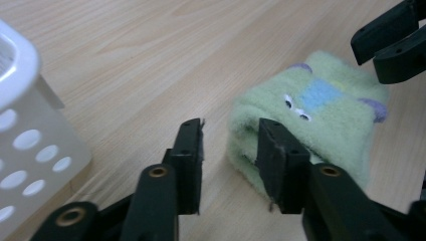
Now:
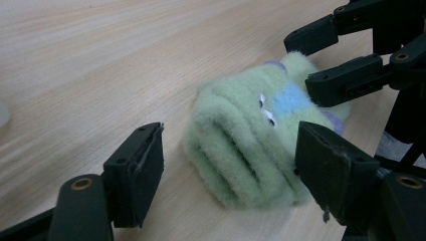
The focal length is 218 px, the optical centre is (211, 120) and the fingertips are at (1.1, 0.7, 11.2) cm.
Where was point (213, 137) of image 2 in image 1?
[249, 140]
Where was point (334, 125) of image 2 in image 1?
[373, 107]
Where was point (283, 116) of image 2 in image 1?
[316, 110]
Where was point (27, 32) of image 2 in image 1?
[91, 89]
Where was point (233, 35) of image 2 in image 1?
[254, 50]
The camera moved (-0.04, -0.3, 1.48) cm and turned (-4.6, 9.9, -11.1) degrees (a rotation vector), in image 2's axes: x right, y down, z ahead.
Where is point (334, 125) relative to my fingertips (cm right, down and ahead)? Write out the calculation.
In image 1: (373, 107)
Lens distortion: small, but there's too little parallax to triangulate reliably
Estimated depth ≈ 13.3 cm
Right of the camera = (x - centre x) × depth / focal length = (334 - 211) × 13.3 / 218 = 7.5 cm
Down from the camera = (y - centre y) × depth / focal length = (125 - 120) × 13.3 / 218 = 0.3 cm
From the fingertips = (right, down, depth) - fingertips = (7.5, 0.3, 13.3) - (1.1, 0.7, 11.2) = (6.4, -0.4, 2.1) cm
Between the fingers? no
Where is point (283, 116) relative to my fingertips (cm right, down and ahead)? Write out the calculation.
In image 1: (316, 110)
Lens distortion: small
Without the rotation = (316, 110) rotated by (4.6, -9.9, 11.1) degrees = (275, 109)
Shift in x = 275 - 283 = -8 px, too small to triangulate
Estimated depth ≈ 11.8 cm
Right of the camera = (x - centre x) × depth / focal length = (283 - 211) × 11.8 / 218 = 3.9 cm
Down from the camera = (y - centre y) × depth / focal length = (116 - 120) × 11.8 / 218 = -0.2 cm
From the fingertips = (right, down, depth) - fingertips = (3.9, -0.2, 11.8) - (1.1, 0.7, 11.2) = (2.8, -0.9, 0.6) cm
Between the fingers? maybe
